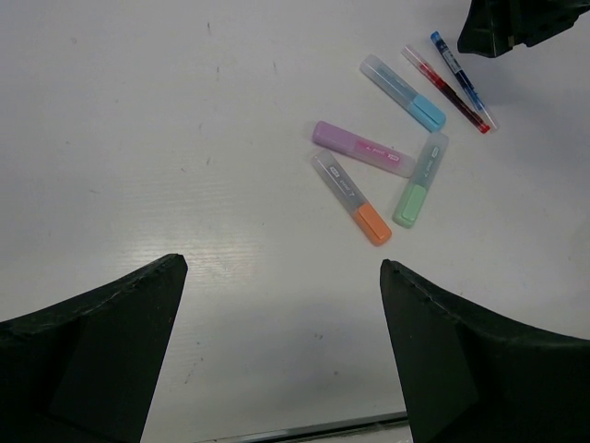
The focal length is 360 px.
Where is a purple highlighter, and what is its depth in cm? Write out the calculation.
Pixel: (328, 136)
Endpoints: (315, 130), (413, 169)
Span in pixels = sqrt((413 - 315)**2 + (169 - 130)**2) = 105 px
True span ~ 11.8 cm
Distance from the camera = focal length * true span / span in pixels = 360 * 11.8 / 105 = 40.5 cm
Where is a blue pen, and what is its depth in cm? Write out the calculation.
Pixel: (454, 65)
Endpoints: (433, 33), (495, 129)
Span in pixels = sqrt((495 - 433)**2 + (129 - 33)**2) = 114 px
True span ~ 13.9 cm
Distance from the camera = focal length * true span / span in pixels = 360 * 13.9 / 114 = 43.9 cm
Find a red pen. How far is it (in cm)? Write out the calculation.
Pixel: (410, 54)
Endpoints: (404, 47), (488, 131)
Span in pixels = sqrt((488 - 404)**2 + (131 - 47)**2) = 119 px
True span ~ 14.1 cm
Distance from the camera = focal length * true span / span in pixels = 360 * 14.1 / 119 = 42.7 cm
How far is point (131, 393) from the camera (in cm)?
10.4
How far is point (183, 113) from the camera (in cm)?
38.1
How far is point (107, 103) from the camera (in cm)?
37.1
